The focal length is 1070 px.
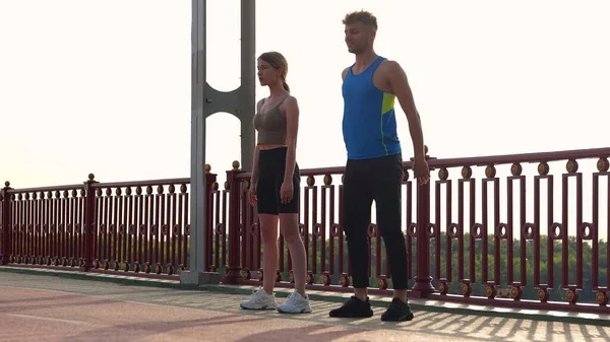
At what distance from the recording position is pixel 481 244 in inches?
343

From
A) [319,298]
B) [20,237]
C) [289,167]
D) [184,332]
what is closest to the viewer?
[184,332]

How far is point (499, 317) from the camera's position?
7.86 metres

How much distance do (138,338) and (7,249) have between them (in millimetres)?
12411

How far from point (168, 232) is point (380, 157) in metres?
6.04

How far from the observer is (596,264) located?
7.60 m

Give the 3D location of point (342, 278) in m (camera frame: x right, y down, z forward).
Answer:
(0.34, 0.98, 9.77)

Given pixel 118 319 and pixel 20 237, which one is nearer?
pixel 118 319

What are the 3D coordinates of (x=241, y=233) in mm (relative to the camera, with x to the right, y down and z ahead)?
(-659, 654, 11148)

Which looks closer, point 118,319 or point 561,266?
point 118,319

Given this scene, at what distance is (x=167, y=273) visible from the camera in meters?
12.4

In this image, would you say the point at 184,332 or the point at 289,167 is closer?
the point at 184,332

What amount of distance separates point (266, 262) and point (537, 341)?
2344 millimetres

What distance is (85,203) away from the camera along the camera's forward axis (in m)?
14.6

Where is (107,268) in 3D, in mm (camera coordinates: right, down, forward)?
(-2544, 1256, 13828)

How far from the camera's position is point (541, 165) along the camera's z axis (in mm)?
8227

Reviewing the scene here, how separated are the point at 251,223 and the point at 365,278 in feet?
13.4

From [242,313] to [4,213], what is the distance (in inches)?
435

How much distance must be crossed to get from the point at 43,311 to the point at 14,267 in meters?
8.90

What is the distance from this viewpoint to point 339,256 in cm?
978

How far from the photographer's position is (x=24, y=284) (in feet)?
37.3

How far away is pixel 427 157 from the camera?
9070mm

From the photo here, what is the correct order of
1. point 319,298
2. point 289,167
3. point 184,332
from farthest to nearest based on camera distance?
point 319,298 > point 289,167 > point 184,332
